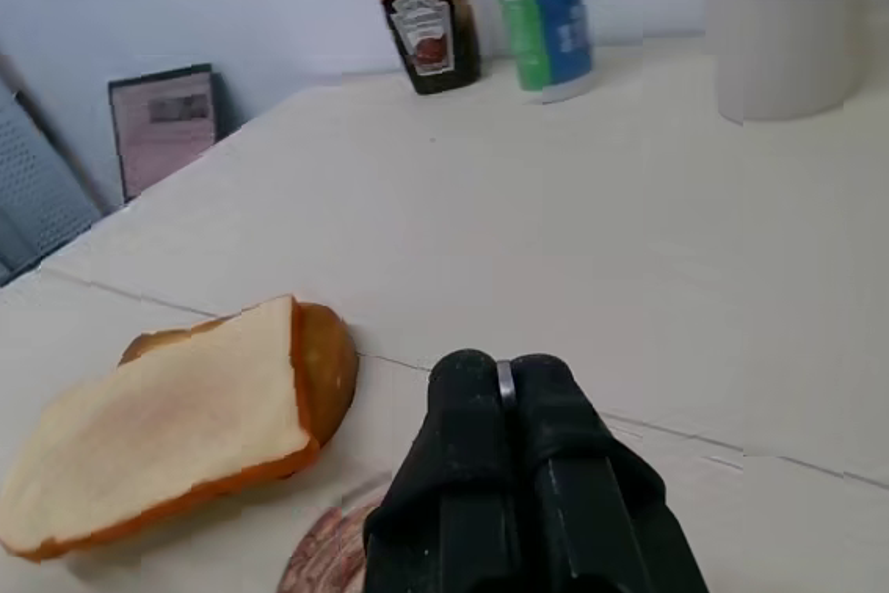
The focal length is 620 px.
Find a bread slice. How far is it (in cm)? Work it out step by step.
Pixel: (203, 418)
Endpoints: (4, 487), (305, 375)
Apparent size = √((305 − 4)² + (487 − 375)²) = 321 px
Real size ≈ 13.3 cm
Depth = focal length × real size ÷ apparent size = 620 × 13.3 ÷ 321 = 25.7 cm
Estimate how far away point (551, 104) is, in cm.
46.9
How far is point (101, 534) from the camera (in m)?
0.22
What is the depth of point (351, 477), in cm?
24.0
